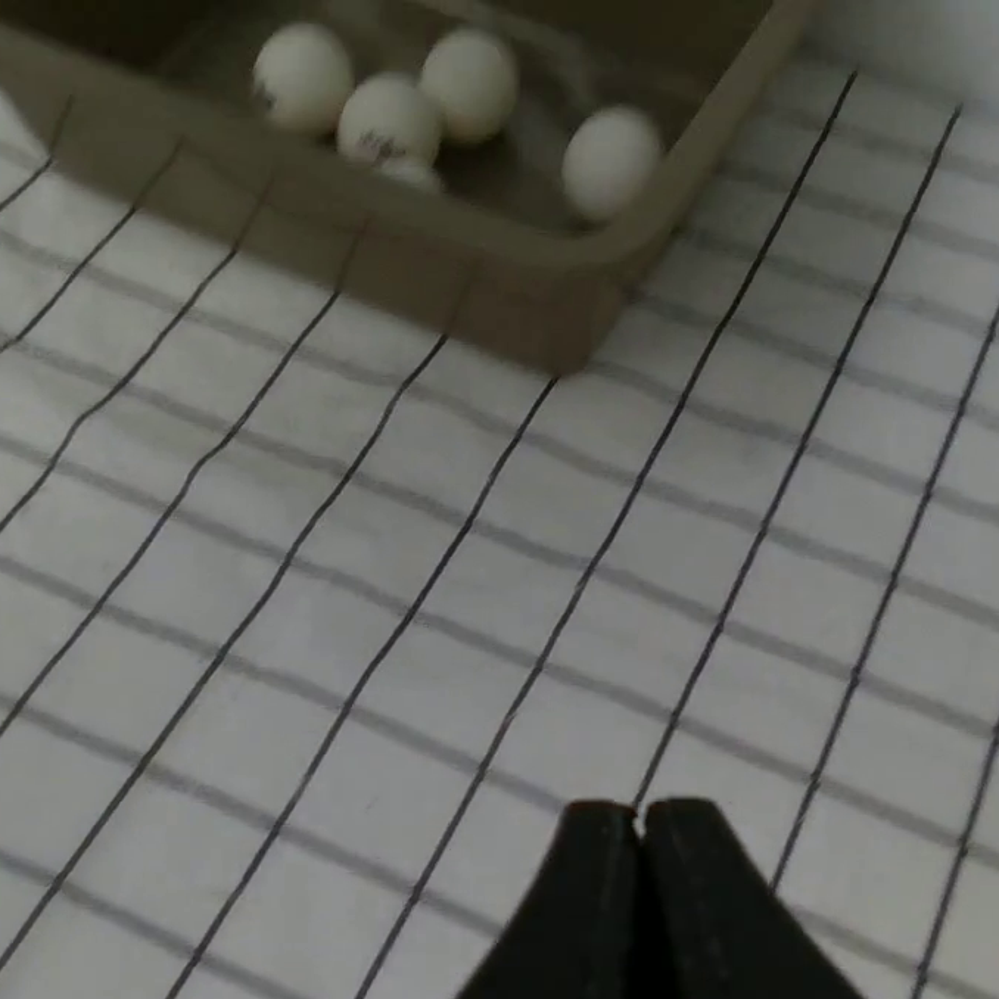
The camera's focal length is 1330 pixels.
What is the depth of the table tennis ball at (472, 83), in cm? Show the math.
Actual size ~ 3.8 cm
Edge pixels: (437, 103), (515, 61)
Size in the image = sqrt((515 - 437)**2 + (103 - 61)**2) = 89 px
Distance = focal length * actual size / size in the image = 1330 * 3.8 / 89 = 56.8 cm
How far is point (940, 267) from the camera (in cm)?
54.1
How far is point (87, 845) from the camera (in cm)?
39.9
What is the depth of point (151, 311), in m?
0.520
